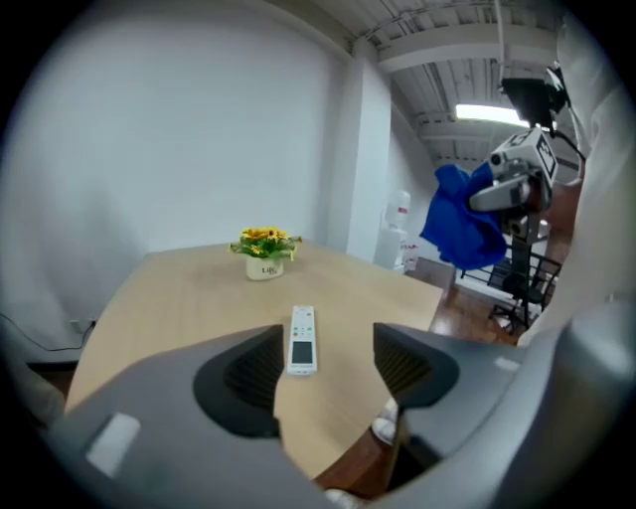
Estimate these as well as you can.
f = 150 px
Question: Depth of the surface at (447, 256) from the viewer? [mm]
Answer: 154 mm

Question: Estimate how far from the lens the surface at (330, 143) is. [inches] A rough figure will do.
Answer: 42 in

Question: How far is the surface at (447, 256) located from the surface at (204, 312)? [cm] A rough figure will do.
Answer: 46 cm

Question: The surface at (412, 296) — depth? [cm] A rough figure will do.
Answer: 42 cm

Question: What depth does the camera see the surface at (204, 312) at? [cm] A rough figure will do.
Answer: 28 cm

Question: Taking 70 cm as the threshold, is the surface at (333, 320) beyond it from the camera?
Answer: no

